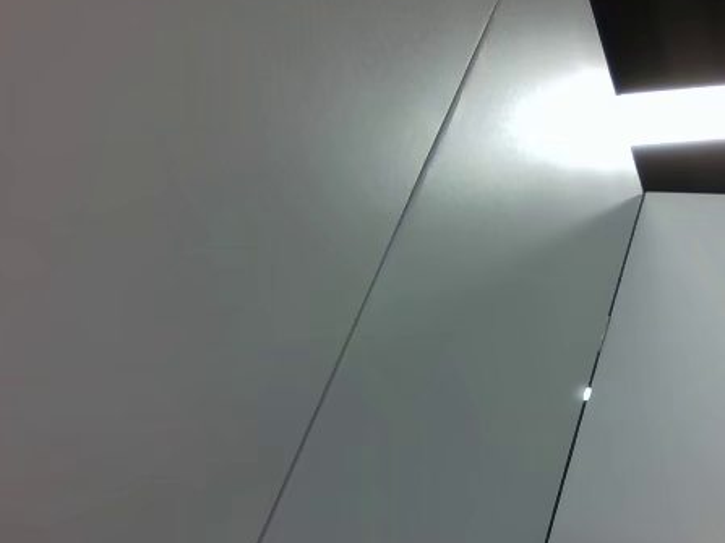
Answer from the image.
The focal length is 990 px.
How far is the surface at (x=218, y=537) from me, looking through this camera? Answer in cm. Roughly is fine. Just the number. 53
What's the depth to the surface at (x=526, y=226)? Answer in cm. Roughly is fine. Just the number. 85
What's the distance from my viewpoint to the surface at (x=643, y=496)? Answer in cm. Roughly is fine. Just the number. 89
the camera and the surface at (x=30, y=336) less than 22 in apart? yes
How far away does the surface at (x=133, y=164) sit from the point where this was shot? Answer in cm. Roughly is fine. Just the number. 48
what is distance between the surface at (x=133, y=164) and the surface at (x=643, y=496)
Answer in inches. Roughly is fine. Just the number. 24
